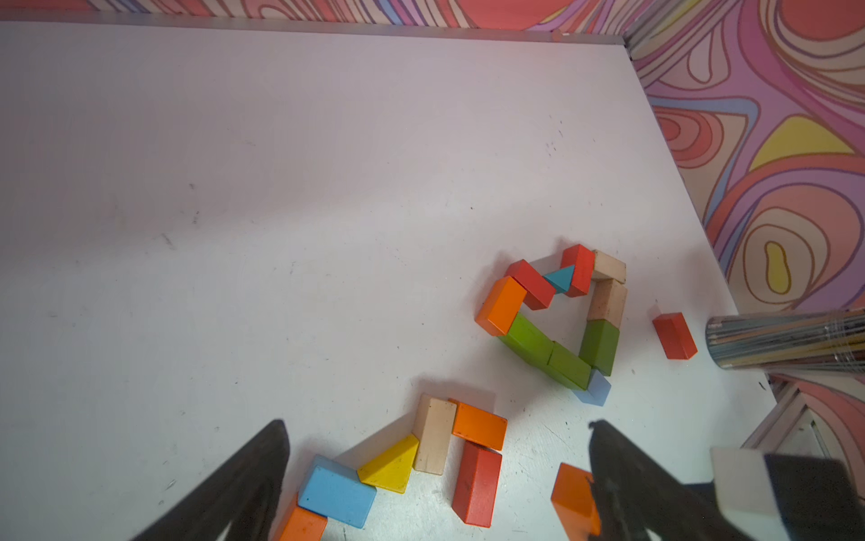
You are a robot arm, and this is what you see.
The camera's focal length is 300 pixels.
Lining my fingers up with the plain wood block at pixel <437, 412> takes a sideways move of 3 millimeters to the right.
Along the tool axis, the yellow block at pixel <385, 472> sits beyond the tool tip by 98 millimeters.
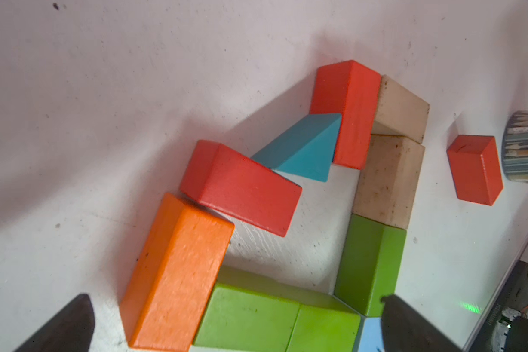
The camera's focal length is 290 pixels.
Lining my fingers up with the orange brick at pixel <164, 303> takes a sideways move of 30 millimeters to the left.
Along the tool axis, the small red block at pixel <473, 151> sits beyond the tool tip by 181 millimeters.
